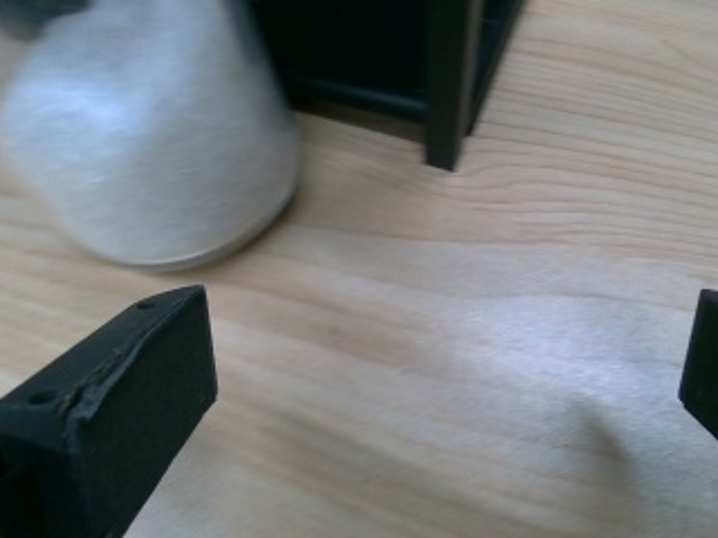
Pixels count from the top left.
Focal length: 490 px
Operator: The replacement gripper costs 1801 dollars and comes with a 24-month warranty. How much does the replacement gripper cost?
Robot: The replacement gripper costs 1801 dollars.
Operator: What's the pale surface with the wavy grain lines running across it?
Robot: A wooden surface
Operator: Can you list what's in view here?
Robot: Whitish rounded container, black framed object, dark gripper fingers, wooden surface
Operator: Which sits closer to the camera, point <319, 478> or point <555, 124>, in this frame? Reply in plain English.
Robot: Closer: point <319, 478>
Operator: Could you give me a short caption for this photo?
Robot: Gripper over a wooden tabletop
